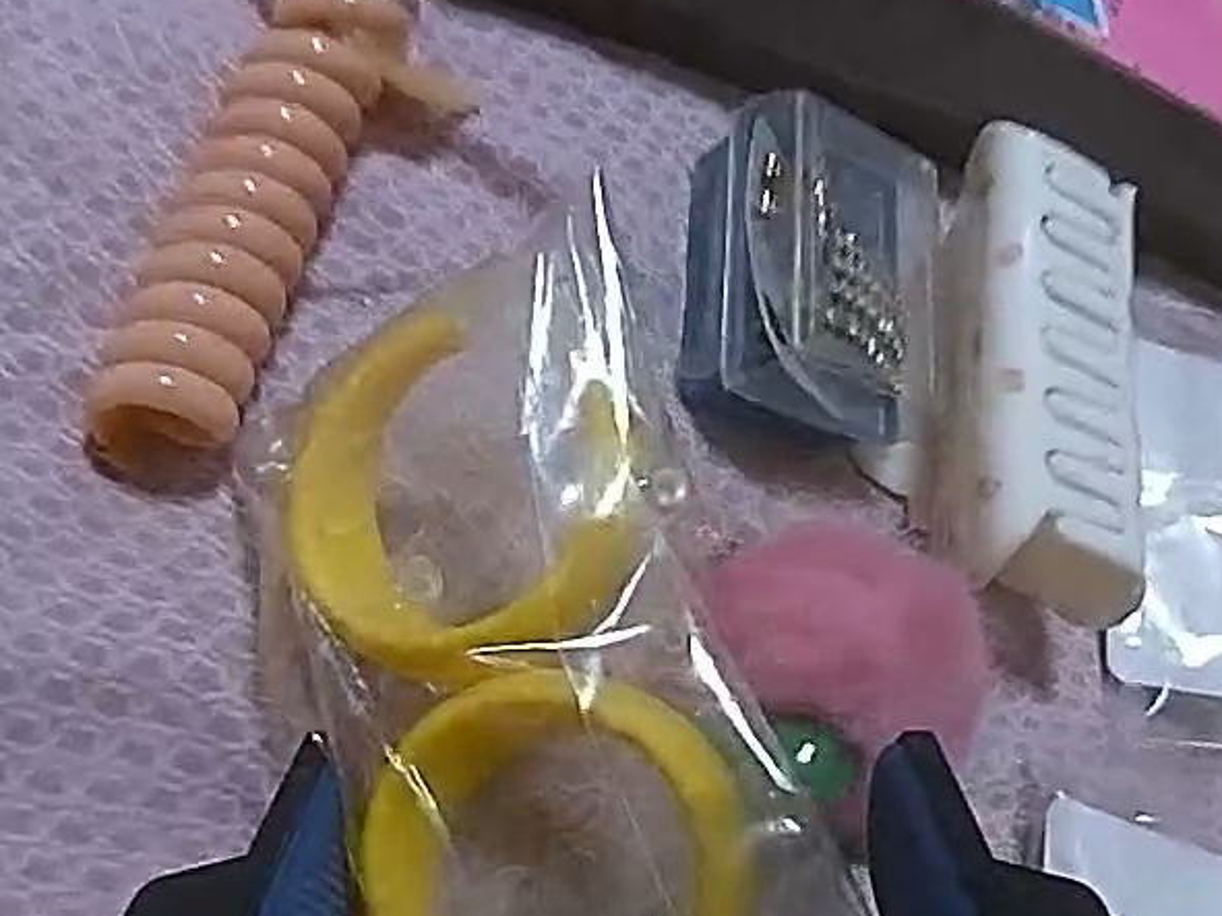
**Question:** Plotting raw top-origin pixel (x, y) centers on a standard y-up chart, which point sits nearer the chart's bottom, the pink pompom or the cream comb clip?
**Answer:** The cream comb clip

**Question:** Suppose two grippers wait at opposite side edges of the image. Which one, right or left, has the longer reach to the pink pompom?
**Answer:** Left

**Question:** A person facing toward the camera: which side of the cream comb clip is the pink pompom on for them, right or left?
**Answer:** Right

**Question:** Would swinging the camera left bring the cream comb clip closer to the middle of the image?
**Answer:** No

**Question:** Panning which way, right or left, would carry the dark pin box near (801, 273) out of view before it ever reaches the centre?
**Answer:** Left

